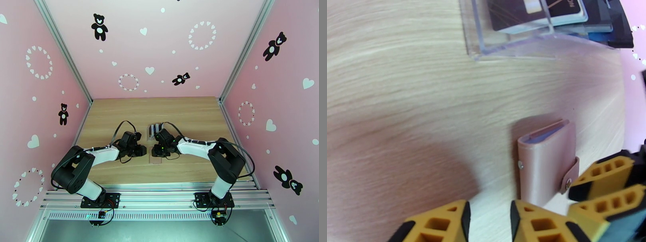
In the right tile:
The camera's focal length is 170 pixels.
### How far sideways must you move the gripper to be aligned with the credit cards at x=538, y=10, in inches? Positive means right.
1.0

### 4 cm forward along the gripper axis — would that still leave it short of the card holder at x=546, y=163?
No.

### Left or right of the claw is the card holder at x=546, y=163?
right

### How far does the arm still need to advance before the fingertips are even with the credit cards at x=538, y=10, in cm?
3.1

